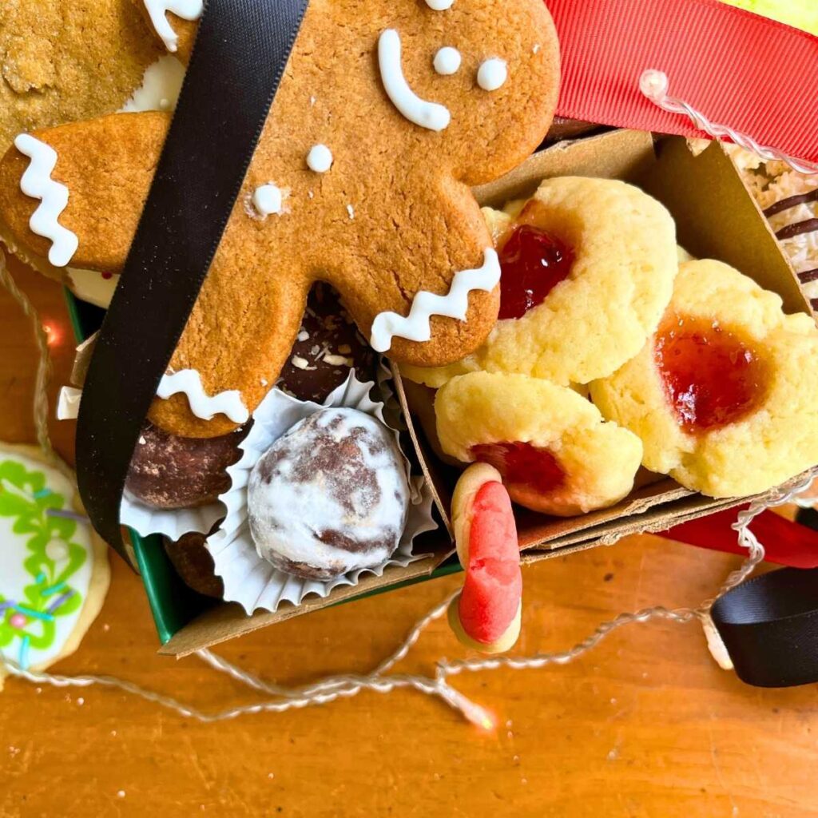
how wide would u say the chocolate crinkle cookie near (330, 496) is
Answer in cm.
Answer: About 3.6 cm.
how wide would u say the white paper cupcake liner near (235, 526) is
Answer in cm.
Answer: About 6.1 cm.
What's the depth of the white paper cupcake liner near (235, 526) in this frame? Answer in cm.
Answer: About 28.6 cm.
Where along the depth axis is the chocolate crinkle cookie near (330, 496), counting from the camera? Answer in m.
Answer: About 0.270 m.
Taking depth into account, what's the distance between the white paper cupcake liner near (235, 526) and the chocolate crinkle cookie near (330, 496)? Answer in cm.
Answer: Around 3.0 cm, point to point.
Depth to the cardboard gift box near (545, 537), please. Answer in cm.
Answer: Roughly 26.5 cm from the viewpoint.
